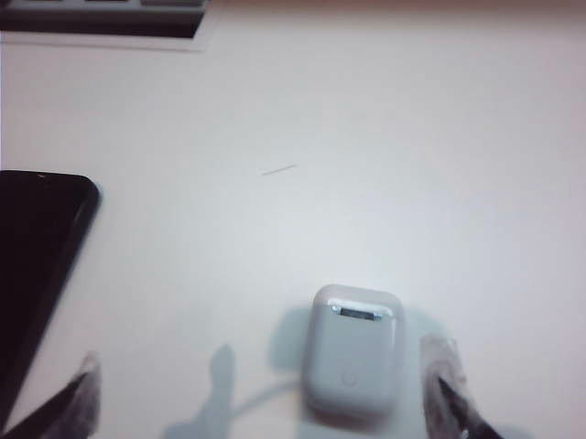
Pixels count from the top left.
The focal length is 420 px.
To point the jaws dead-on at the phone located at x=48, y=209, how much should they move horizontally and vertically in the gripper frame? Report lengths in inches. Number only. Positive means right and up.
(-5.6, -1.7)
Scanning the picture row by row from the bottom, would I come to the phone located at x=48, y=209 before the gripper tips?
no
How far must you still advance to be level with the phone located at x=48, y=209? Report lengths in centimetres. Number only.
14.9
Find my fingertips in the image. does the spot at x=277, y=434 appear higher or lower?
lower
